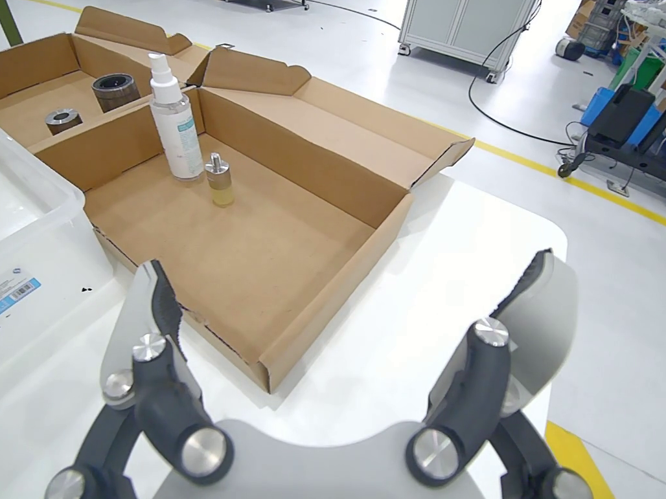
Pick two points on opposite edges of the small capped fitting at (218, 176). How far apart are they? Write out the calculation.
Actual span: about 6.3 cm
Edges: (213, 152), (226, 206)
Span in the image = sqrt((226 - 213)^2 + (206 - 152)^2) = 56 px
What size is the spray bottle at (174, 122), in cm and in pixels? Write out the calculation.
Actual span: about 14.2 cm
Edges: (157, 53), (189, 180)
Span in the image = sqrt((189 - 157)^2 + (180 - 53)^2) = 131 px
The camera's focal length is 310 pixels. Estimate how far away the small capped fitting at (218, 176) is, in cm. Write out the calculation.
Depth = focal length * actual span / span in the image = 310 * 6.3 / 56 = 34.9 cm
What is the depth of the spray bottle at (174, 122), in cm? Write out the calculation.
Depth = focal length * actual span / span in the image = 310 * 14.2 / 131 = 33.6 cm
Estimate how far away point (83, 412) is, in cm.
22.1
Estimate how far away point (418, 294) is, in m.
0.323
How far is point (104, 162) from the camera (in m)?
0.360
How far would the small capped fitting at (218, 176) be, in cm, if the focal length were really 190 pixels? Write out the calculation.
Depth = focal length * actual span / span in the image = 190 * 6.3 / 56 = 21.4 cm
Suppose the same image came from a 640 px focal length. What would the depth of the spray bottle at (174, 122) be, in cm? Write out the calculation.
Depth = focal length * actual span / span in the image = 640 * 14.2 / 131 = 69.4 cm
